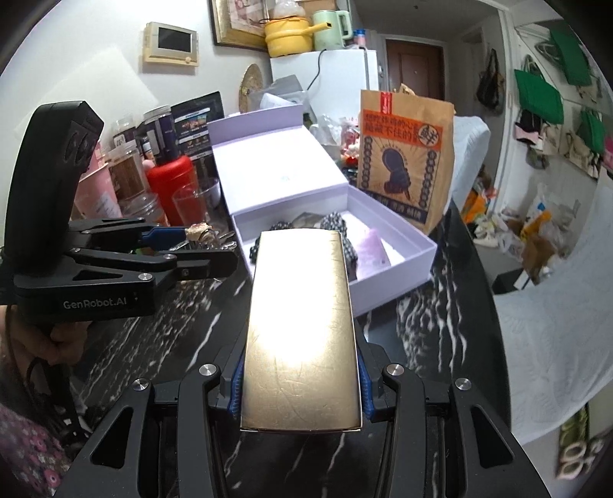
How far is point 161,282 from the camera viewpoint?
0.099 meters

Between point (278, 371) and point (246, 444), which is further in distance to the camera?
point (246, 444)

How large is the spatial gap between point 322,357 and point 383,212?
12.16 inches

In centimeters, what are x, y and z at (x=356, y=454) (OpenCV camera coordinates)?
(4.7, 16.7, 14.9)

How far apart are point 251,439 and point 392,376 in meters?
0.174

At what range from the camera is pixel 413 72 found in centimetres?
241.6

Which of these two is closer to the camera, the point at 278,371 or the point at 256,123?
the point at 278,371

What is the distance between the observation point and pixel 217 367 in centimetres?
8.0

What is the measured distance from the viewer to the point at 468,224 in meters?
1.538

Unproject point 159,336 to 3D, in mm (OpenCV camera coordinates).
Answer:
(-191, 100, 264)

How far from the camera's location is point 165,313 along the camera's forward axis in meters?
0.294

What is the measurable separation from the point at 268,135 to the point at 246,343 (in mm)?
496

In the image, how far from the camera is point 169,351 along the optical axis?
24.6 centimetres

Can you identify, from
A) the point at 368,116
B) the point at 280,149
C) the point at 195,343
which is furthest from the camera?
the point at 280,149

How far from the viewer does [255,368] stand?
83mm

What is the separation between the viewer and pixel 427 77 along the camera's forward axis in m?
2.393

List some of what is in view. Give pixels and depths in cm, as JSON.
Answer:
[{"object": "flat gold case", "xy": [302, 337], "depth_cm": 9.0}]

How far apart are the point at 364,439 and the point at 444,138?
376 millimetres
